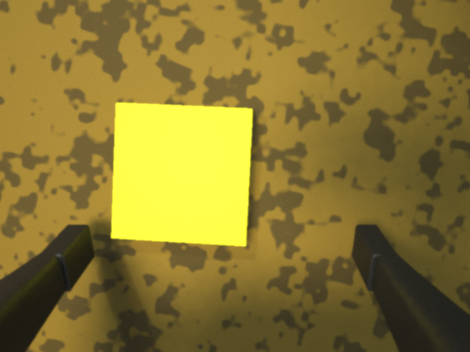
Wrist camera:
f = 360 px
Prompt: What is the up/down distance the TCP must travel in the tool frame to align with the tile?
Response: Shift 0.024 metres up to line up.

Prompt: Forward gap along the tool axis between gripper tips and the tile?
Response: Estimated 0.010 metres.

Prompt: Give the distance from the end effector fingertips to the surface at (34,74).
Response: It measures 0.104 metres.

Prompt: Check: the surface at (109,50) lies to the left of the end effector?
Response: Yes

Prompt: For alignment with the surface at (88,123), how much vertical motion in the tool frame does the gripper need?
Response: Approximately 0.041 metres up.

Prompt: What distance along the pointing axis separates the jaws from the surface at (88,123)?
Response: 0.026 metres in the pointing direction.

